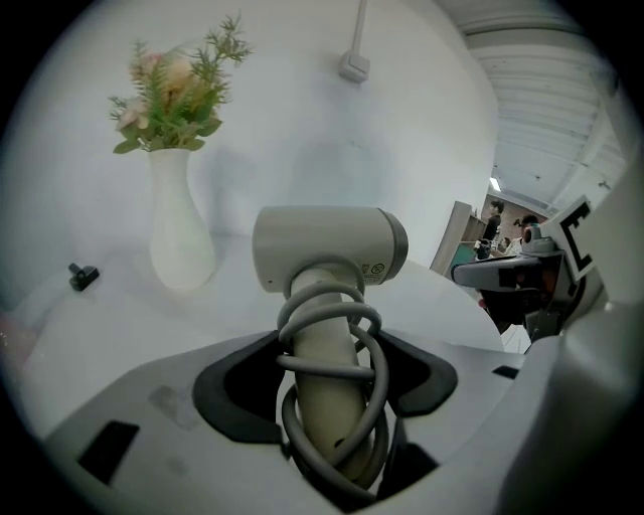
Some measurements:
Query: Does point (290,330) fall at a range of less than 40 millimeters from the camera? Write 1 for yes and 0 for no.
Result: 0
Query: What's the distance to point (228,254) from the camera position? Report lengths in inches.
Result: The camera is 11.7 inches from point (228,254).
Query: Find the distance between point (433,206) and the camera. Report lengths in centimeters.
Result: Point (433,206) sits about 75.7 centimeters away.
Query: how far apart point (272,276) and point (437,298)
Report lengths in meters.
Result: Straight line: 0.335 meters.
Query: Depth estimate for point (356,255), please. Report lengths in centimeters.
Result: It's 11.8 centimeters away.
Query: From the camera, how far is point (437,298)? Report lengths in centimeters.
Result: It's 27.9 centimeters away.
